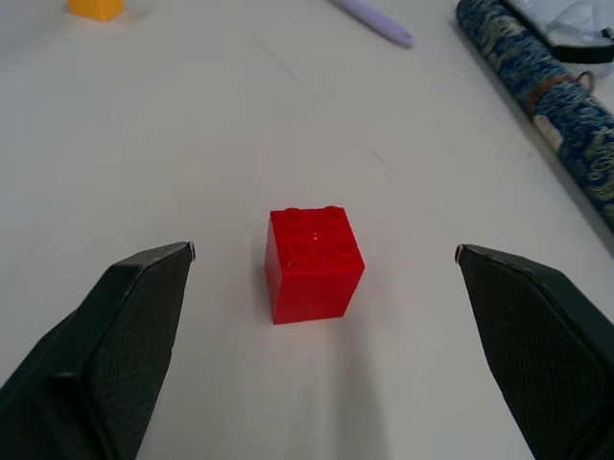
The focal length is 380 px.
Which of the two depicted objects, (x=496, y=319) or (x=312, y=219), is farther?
(x=312, y=219)

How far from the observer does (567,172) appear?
0.29 meters

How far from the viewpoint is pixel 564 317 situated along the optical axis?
0.06m

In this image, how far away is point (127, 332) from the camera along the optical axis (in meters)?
0.06

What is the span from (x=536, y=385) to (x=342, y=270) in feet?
0.25

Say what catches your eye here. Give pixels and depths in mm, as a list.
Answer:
- red cube (315,264): 138 mm

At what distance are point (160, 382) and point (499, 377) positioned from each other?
0.235 ft

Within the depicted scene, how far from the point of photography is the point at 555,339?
0.06 metres

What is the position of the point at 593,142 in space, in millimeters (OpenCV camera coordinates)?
(202, -60, 262)

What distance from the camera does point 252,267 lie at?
179 mm

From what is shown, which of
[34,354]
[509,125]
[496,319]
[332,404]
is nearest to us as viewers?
[34,354]

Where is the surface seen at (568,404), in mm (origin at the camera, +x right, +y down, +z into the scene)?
(43, 29, 61)

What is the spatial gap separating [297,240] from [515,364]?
8.6 centimetres

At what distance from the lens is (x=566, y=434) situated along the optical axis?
62 mm

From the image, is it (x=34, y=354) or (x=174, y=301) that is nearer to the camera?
(x=34, y=354)

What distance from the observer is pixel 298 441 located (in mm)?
133

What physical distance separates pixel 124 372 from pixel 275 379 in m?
0.09

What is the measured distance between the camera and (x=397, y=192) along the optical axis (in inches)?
9.10
